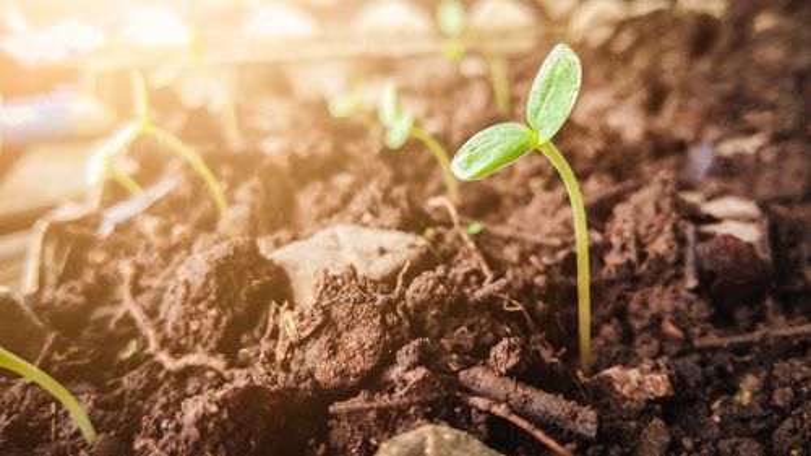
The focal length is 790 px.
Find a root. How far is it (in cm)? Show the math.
Location: (514, 421)
Endpoints: (459, 395), (570, 451)
Apparent size = sqrt((570 - 459)^2 + (451 - 395)^2) = 124 px
True size ≈ 2.4 cm
Distance = focal length * true size / apparent size = 790 * 2.4 / 124 = 15.3 cm
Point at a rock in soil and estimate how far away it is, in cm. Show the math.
Location: (347, 255)
Endpoints: (263, 253), (427, 244)
Apparent size = sqrt((427 - 263)^2 + (253 - 244)^2) = 164 px
True size ≈ 4.1 cm
Distance = focal length * true size / apparent size = 790 * 4.1 / 164 = 19.7 cm
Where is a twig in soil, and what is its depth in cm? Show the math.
Location: (531, 401)
Endpoints: (459, 372), (596, 427)
Apparent size = sqrt((596 - 459)^2 + (427 - 372)^2) = 148 px
True size ≈ 2.9 cm
Distance = focal length * true size / apparent size = 790 * 2.9 / 148 = 15.5 cm
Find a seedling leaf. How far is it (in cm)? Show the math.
Location: (553, 91)
Endpoints: (539, 141), (568, 47)
Apparent size = sqrt((568 - 539)^2 + (141 - 47)^2) = 98 px
True size ≈ 2.0 cm
Distance = focal length * true size / apparent size = 790 * 2.0 / 98 = 16.1 cm
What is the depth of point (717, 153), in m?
0.252
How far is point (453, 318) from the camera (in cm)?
17.3
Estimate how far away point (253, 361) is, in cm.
17.3
